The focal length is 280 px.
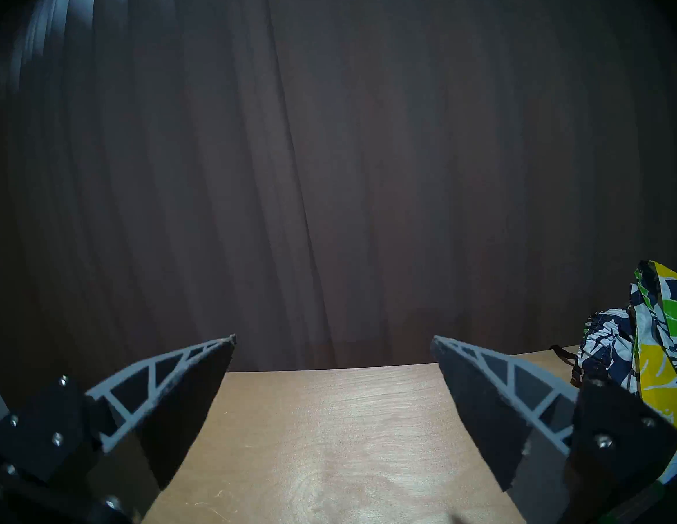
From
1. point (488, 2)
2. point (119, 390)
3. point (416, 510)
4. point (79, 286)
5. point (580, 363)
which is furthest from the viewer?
point (79, 286)

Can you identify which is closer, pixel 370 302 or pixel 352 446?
pixel 352 446

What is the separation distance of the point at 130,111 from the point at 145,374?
1.21m

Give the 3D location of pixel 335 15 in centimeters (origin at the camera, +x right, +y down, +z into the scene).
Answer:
(-0.8, -70.3, 71.1)

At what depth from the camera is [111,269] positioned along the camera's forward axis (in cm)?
107.9

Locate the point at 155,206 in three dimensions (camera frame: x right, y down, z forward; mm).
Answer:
(-664, -204, 964)

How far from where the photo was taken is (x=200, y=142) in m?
0.88

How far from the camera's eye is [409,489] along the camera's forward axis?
21.0 centimetres

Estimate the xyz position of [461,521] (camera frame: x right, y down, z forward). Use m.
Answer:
(0.092, 0.195, 0.173)

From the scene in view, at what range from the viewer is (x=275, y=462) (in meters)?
0.26

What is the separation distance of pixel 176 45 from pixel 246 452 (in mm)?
1145

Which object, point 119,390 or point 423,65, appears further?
point 423,65

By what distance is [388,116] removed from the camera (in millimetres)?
770

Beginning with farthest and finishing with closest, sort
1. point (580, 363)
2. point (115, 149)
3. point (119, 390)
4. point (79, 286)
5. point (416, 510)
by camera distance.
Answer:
point (79, 286) → point (115, 149) → point (580, 363) → point (416, 510) → point (119, 390)

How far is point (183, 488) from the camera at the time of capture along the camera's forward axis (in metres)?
0.23

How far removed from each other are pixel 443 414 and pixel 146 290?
119.2 centimetres

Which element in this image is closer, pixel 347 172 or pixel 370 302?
pixel 347 172

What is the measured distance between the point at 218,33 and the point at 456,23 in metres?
0.71

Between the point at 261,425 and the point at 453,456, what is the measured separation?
8.29 inches

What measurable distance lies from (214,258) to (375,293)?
581 millimetres

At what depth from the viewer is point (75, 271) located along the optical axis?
3.691ft

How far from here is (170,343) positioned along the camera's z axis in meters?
1.14

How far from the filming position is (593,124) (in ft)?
2.16
